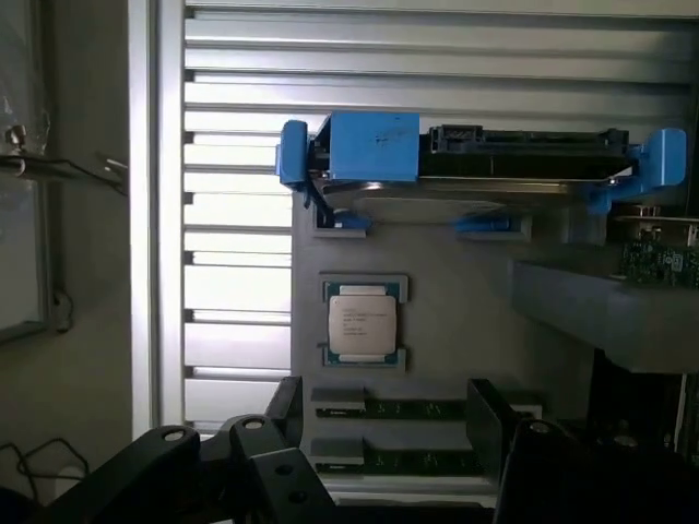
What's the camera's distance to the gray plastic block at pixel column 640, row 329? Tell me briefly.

Close to 5.7 inches.

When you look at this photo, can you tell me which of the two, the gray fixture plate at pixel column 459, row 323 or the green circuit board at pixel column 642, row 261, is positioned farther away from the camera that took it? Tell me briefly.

It would be the gray fixture plate.

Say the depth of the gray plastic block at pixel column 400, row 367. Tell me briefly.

I'd say 10.9 inches.

